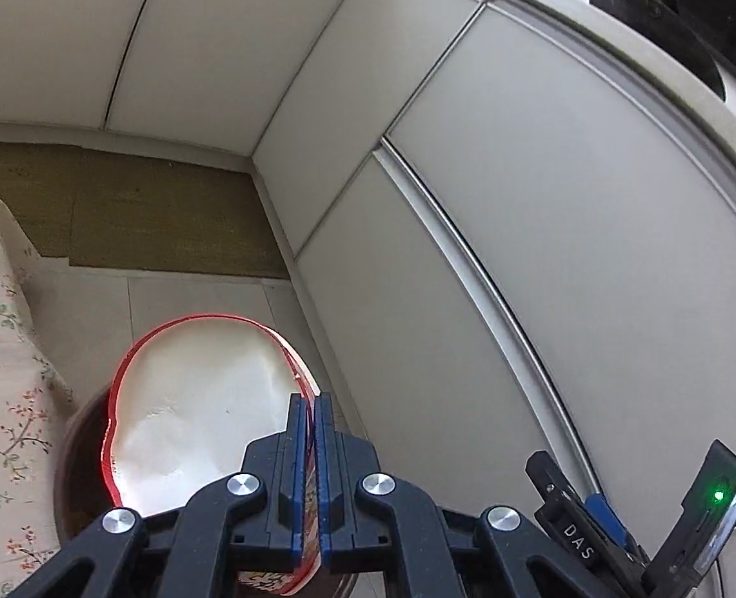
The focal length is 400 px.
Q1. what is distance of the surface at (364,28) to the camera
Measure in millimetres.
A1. 670

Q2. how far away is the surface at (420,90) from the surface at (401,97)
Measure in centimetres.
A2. 3.9

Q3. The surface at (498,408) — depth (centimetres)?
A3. 46.4

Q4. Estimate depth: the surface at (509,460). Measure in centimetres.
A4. 44.4

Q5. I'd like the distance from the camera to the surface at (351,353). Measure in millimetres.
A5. 671

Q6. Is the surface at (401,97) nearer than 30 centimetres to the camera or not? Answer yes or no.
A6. no

